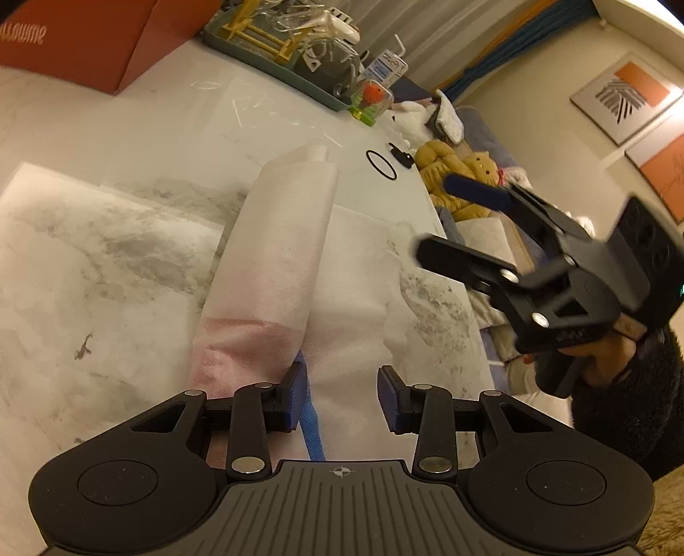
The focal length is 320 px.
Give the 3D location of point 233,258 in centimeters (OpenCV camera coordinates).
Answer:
(-5.5, -1.9, 15.4)

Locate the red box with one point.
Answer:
(94, 38)

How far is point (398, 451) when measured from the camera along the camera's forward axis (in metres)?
0.19

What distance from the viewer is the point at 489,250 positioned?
1.23 meters

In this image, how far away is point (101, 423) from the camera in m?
0.10

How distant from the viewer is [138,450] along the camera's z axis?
5.5 cm

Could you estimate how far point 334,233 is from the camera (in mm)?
241

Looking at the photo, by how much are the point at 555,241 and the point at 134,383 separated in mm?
261

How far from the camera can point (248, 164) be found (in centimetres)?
23.0

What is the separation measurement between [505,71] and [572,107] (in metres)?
0.72

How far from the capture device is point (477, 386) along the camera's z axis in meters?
0.30

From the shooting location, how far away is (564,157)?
133.9cm

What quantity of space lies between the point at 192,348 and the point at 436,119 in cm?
179.8

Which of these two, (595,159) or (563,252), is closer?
(563,252)

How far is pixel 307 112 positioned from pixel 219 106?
0.458 feet

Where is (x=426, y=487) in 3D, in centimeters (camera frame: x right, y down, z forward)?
(1.6, 3.5, 5.0)

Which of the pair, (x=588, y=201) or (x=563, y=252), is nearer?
(x=563, y=252)

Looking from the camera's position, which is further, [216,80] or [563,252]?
[216,80]

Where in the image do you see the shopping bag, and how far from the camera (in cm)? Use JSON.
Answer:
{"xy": [273, 265], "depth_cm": 14.8}
